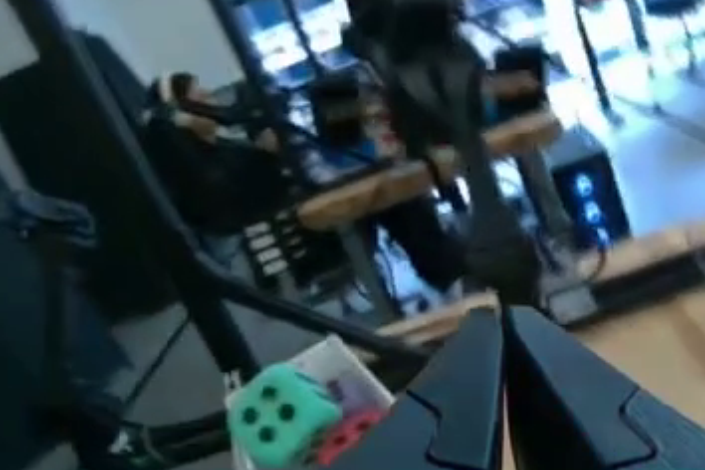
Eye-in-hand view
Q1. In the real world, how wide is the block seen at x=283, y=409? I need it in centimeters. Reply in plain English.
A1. The block seen at x=283, y=409 measures 8.8 cm across.

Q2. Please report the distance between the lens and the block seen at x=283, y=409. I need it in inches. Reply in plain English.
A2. The camera is separated from the block seen at x=283, y=409 by 24.1 in.

